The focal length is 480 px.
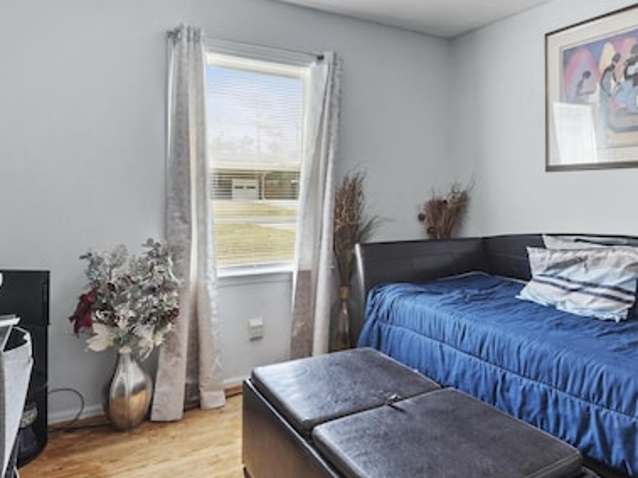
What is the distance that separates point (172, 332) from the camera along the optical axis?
286cm

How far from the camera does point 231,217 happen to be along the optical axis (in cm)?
320

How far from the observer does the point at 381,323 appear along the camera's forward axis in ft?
9.42

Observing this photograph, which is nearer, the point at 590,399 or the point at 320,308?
the point at 590,399

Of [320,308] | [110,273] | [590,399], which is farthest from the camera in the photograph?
[320,308]

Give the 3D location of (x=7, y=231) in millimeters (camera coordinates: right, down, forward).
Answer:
(-1555, -53, 2641)

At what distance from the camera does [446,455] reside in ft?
4.52

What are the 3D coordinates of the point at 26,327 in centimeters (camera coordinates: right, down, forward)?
(-135, 40, 247)

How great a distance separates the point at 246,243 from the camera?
3.26 m

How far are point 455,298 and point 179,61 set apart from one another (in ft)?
6.87

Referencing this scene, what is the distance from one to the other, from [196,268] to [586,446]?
7.12 ft

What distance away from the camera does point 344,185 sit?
3452mm

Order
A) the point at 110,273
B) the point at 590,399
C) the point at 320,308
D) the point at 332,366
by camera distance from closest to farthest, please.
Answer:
the point at 590,399, the point at 332,366, the point at 110,273, the point at 320,308

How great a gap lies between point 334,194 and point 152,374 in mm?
1548

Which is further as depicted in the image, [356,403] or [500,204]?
[500,204]

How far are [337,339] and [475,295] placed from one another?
1.15 m

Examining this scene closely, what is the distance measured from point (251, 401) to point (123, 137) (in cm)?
169

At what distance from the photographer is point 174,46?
282 centimetres

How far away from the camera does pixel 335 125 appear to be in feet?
10.6

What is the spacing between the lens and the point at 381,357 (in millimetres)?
2207

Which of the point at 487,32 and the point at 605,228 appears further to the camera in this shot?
the point at 487,32

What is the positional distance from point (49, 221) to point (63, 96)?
2.19 ft

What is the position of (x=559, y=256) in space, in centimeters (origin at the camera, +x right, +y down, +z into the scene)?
(136, 10, 256)
